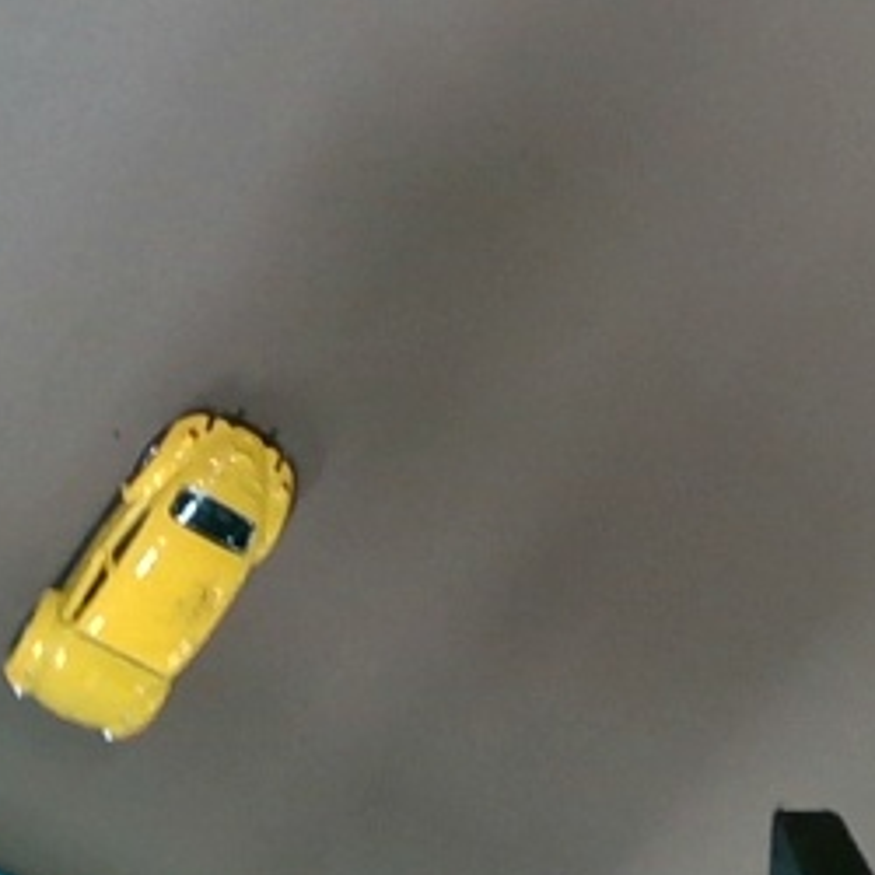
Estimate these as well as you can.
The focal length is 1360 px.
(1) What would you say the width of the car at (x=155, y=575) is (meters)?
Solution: 0.048 meters
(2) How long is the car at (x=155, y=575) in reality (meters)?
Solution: 0.105 meters
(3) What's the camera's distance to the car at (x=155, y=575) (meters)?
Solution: 0.388 meters
